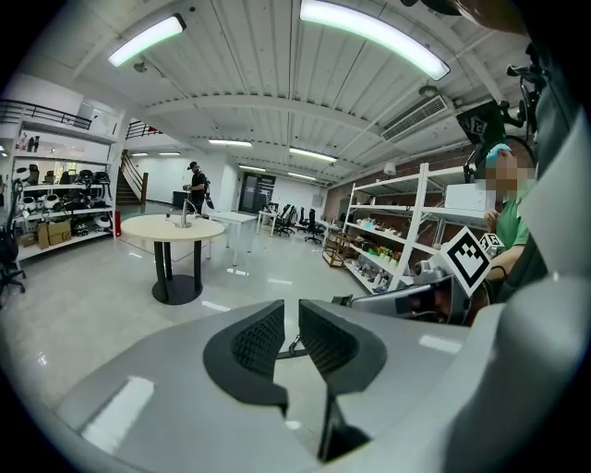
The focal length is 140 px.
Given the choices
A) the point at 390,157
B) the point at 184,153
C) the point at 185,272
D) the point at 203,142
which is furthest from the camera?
the point at 184,153

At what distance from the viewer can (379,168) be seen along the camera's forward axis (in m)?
3.064

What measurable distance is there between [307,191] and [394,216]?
11.935ft

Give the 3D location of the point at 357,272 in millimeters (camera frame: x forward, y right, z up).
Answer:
(2474, 1268, -744)

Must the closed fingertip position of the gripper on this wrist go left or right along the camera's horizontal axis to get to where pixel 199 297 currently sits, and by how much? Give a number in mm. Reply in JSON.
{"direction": "left", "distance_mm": 1007}

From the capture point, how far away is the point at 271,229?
5498 millimetres

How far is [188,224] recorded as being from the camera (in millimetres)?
1120

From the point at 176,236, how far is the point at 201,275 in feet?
3.517

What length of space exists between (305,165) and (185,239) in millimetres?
5361

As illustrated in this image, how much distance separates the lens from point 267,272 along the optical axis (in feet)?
7.340

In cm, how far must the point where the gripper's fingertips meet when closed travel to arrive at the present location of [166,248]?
179.9

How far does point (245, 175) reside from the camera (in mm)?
5300

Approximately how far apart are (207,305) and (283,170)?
528.8 cm

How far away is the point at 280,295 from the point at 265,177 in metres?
4.711

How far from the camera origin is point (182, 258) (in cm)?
191.2

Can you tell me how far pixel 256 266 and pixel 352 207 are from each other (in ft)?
8.337

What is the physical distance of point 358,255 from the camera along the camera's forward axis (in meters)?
3.176

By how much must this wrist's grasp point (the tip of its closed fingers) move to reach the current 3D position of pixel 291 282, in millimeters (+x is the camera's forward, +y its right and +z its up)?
(1972, -14, -703)

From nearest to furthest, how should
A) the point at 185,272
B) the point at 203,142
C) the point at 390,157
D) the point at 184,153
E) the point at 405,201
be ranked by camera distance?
1. the point at 185,272
2. the point at 405,201
3. the point at 390,157
4. the point at 203,142
5. the point at 184,153

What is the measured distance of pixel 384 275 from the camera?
1979mm

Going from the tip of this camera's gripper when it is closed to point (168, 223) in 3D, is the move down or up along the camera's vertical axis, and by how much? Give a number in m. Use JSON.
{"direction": "up", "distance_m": 0.152}

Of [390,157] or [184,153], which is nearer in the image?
[390,157]

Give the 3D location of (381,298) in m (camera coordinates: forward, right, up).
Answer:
(0.141, 0.108, -0.079)

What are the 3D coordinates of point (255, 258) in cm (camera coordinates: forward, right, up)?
(266.7, -71.5, -49.0)

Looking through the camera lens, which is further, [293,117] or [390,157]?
[390,157]

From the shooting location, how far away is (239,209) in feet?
18.036

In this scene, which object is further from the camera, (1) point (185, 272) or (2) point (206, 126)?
(2) point (206, 126)
